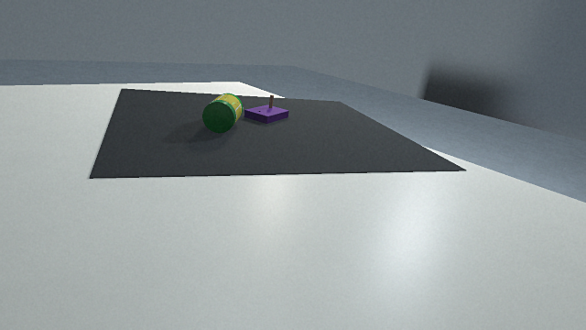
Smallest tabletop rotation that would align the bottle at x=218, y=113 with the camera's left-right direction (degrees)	87
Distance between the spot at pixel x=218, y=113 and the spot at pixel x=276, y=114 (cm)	14.5
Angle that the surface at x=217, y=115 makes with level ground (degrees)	90
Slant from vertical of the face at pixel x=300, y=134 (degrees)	90
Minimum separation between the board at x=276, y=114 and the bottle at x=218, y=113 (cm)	1.4
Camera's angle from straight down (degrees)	68
